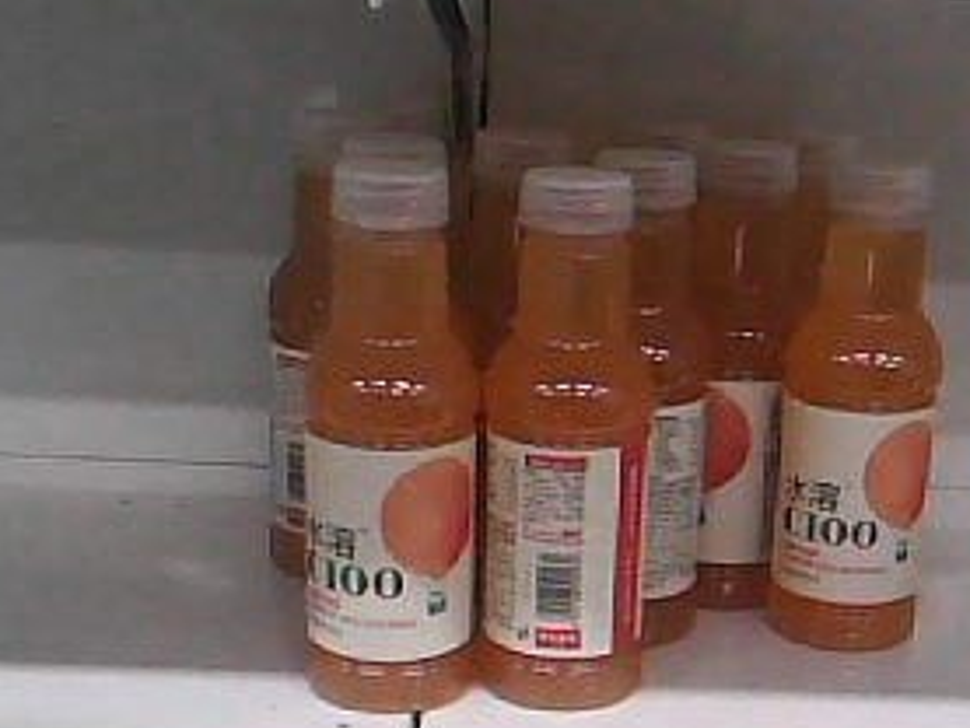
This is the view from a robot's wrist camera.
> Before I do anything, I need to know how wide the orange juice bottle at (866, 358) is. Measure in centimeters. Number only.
5.8
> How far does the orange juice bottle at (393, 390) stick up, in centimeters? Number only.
19.1
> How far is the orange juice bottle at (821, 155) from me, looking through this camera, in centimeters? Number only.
71.7
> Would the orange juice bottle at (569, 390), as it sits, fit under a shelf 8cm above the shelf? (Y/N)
N
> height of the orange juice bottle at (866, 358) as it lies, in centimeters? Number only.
18.6
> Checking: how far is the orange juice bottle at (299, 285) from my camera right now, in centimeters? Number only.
71.7
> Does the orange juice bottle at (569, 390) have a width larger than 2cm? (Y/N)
Y
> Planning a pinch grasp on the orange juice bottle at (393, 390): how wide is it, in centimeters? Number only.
5.8
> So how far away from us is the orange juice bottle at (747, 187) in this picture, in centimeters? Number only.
70.1
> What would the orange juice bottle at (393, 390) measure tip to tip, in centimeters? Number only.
19.7
